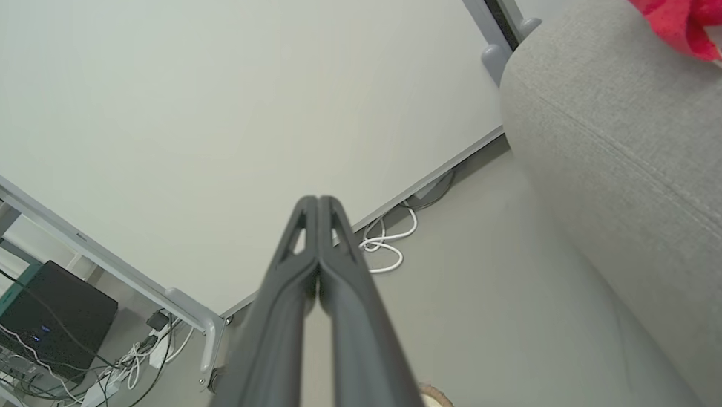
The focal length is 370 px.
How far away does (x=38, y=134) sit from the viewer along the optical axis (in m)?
0.672

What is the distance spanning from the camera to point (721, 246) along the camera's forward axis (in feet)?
0.653

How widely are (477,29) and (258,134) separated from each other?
0.469m

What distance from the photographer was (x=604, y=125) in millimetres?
284

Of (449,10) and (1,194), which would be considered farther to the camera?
(1,194)

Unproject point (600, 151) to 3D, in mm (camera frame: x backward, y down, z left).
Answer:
(-284, -39, -177)

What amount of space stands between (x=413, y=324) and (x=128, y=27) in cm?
75.9

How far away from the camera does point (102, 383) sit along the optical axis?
1.394m

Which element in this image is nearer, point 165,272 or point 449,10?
point 449,10

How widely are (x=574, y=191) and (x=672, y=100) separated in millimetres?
105

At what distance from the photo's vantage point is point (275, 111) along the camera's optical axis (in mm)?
716

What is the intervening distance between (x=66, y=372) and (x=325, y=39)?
6.269ft

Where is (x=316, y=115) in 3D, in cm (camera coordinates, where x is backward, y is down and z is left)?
(-73.1, -17.9, 9.2)

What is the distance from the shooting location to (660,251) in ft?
0.784

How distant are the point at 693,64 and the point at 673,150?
0.210 feet

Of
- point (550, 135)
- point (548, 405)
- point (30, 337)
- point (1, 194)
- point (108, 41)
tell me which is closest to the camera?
point (550, 135)

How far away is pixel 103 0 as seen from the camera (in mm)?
562

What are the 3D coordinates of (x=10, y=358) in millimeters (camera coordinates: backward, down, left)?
(-1359, 665, 1482)

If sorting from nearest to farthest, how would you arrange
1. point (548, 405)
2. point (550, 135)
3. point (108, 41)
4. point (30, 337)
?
point (550, 135), point (548, 405), point (108, 41), point (30, 337)

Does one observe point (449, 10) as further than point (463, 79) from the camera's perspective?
No

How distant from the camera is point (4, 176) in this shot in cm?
71.0

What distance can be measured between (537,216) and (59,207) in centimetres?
103.0

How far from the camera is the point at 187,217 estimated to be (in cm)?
82.8
